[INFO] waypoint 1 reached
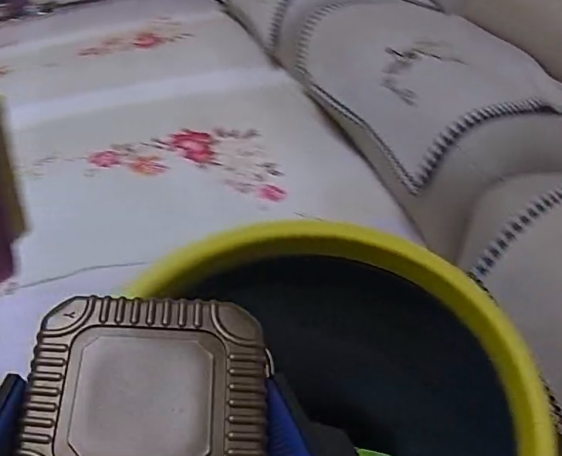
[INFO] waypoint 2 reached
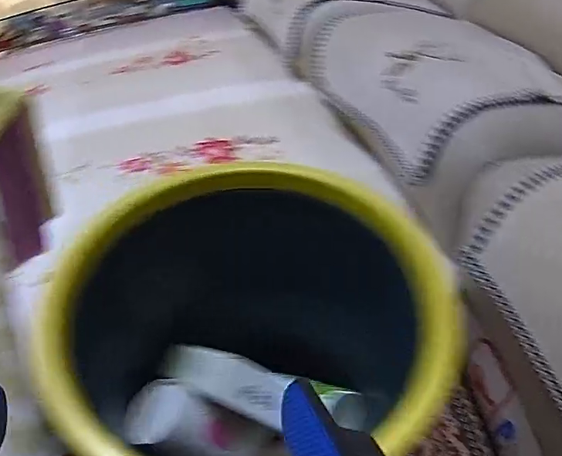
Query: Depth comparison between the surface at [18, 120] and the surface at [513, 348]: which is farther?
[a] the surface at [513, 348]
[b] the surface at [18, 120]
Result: [a] the surface at [513, 348]
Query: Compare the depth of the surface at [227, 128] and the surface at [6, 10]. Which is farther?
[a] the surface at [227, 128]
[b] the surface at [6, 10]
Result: [b] the surface at [6, 10]
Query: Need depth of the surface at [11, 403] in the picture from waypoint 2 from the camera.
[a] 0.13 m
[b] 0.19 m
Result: [b] 0.19 m
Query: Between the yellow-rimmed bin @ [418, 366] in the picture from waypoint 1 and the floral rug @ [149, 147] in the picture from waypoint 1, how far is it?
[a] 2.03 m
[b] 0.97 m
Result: [b] 0.97 m
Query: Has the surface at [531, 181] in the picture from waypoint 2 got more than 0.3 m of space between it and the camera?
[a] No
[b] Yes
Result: [b] Yes
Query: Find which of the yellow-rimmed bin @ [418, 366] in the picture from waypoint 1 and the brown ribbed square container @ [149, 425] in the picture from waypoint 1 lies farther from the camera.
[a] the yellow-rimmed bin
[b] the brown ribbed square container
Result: [a] the yellow-rimmed bin
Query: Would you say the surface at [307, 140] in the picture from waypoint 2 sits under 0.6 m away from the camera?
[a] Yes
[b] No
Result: [b] No
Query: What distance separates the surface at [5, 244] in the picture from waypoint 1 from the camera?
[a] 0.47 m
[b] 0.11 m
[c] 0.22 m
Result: [a] 0.47 m
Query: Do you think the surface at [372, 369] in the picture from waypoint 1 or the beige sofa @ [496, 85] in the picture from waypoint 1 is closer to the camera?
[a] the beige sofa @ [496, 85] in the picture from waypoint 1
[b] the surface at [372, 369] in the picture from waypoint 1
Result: [b] the surface at [372, 369] in the picture from waypoint 1
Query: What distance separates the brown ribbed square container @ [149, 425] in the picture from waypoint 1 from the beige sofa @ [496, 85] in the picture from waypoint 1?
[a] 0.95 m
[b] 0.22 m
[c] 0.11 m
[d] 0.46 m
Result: [a] 0.95 m
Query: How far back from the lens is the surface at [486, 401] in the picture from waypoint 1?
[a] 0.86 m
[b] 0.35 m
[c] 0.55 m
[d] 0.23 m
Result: [d] 0.23 m
